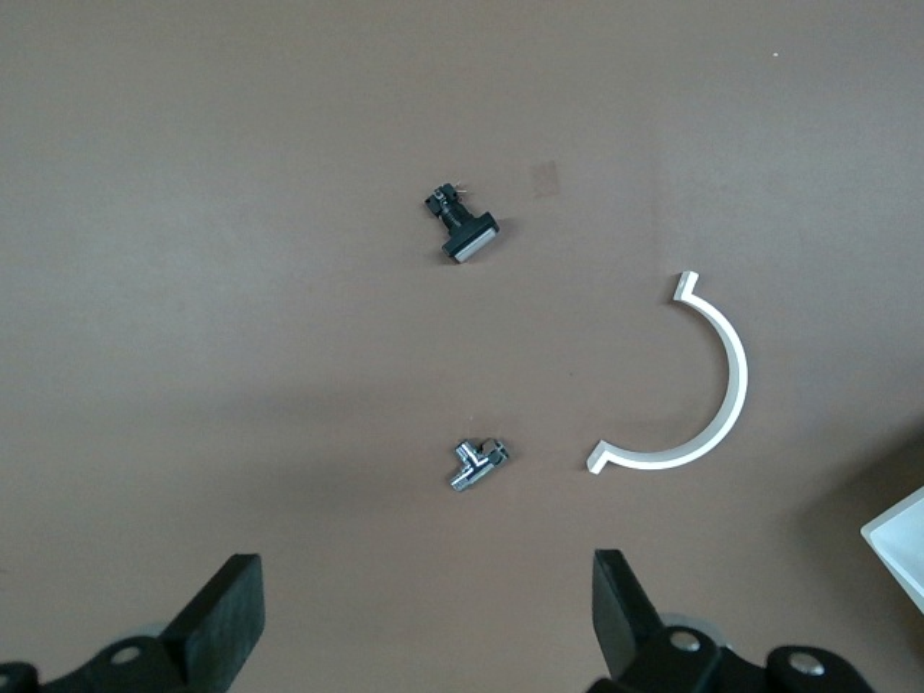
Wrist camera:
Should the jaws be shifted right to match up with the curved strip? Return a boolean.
True
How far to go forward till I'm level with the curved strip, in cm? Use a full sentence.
Depth-wise, along the approach, the curved strip lies in front of the fingers by 32 cm.
